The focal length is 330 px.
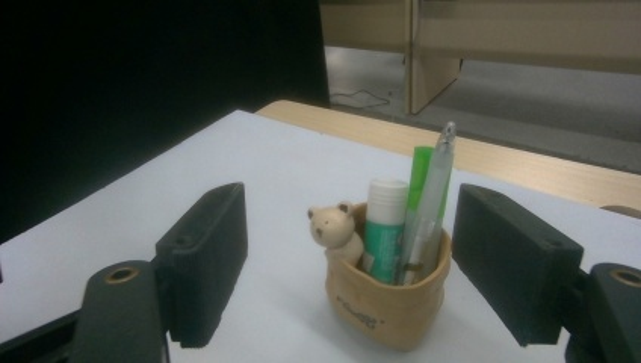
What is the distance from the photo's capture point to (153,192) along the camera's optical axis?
424mm

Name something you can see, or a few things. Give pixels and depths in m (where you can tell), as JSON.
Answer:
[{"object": "green marker", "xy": [419, 185], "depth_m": 0.199}, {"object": "small tan pen holder", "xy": [389, 303], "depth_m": 0.193}, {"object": "clear pen", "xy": [434, 198]}]

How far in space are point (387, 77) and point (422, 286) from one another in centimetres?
229.4

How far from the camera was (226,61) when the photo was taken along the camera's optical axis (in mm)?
1131

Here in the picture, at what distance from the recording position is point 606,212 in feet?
0.962

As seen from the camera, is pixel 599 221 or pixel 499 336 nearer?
pixel 499 336

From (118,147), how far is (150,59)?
27.2 centimetres

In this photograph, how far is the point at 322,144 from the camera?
456 millimetres

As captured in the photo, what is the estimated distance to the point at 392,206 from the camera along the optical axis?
8.18 inches

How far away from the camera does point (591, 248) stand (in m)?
0.268

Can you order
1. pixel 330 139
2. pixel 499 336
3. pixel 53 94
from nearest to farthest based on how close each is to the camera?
pixel 499 336 → pixel 330 139 → pixel 53 94

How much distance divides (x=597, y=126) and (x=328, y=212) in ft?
6.254

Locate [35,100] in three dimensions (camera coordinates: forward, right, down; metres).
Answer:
(0.785, -0.685, -0.195)

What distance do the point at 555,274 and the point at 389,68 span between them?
2546 millimetres

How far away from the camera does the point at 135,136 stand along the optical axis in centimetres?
97.5

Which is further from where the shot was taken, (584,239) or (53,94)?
(53,94)

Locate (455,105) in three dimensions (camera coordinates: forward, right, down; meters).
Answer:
(1.876, 0.777, -0.437)

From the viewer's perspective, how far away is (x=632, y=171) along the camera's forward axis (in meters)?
1.292
